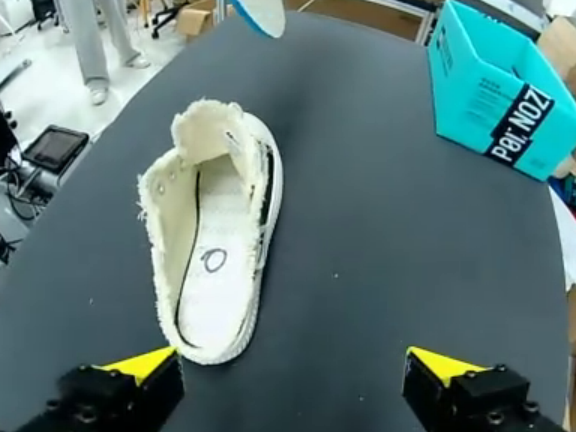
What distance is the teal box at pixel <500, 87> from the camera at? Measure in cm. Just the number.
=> 32.2
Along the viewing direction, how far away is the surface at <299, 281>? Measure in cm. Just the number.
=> 29.1
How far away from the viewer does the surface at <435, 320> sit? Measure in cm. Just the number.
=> 27.8
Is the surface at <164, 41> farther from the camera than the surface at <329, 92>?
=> yep
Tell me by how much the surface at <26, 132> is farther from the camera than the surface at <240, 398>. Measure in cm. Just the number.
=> 126.6
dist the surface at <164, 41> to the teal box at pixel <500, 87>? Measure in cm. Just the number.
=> 240.9
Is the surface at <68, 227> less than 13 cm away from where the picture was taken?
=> nope
